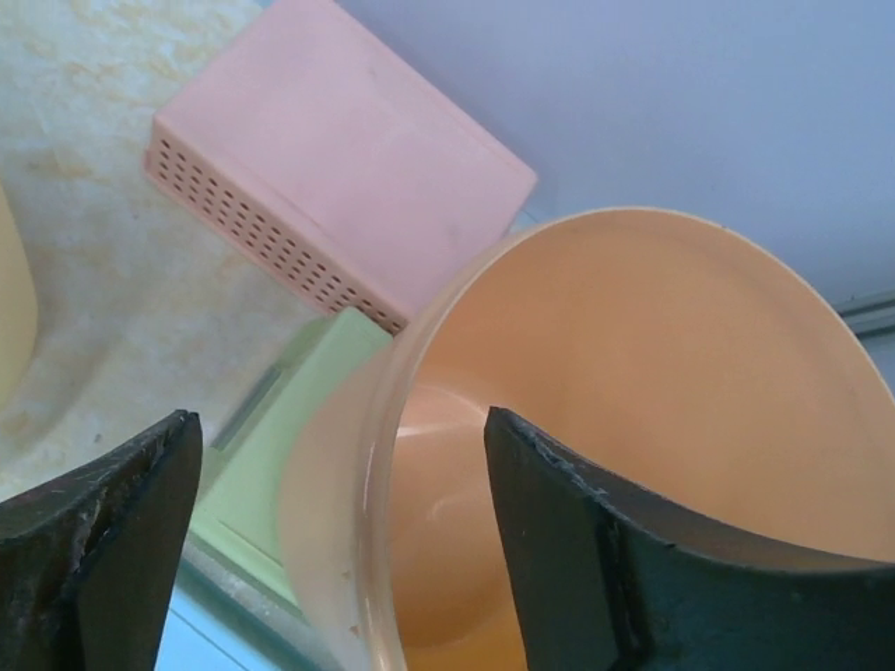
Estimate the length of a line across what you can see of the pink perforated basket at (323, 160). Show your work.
True size ≈ 20.8 cm
Opposite edges: (256, 260), (415, 73)
Size in the image = √((415 − 256)² + (260 − 73)²) = 245 px
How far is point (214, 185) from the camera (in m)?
0.459
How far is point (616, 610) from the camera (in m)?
0.078
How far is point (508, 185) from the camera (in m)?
0.516
